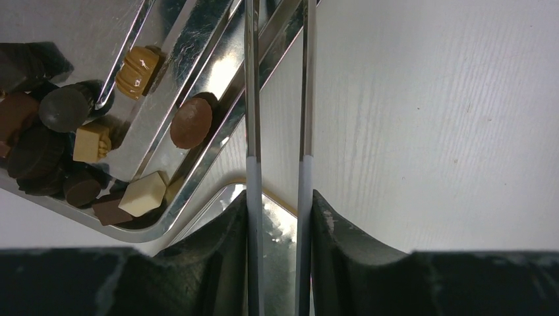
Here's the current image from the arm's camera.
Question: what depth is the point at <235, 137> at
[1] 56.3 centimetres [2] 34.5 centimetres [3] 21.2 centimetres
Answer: 3

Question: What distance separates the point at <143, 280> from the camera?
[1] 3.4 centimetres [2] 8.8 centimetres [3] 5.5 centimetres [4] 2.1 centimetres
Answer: 1

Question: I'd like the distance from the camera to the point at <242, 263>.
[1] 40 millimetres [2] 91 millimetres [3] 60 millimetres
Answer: 2

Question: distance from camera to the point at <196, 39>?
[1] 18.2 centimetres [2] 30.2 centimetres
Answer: 1

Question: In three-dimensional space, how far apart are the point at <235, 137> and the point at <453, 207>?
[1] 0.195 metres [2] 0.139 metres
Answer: 1

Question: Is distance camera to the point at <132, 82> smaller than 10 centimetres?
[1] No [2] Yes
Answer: 1

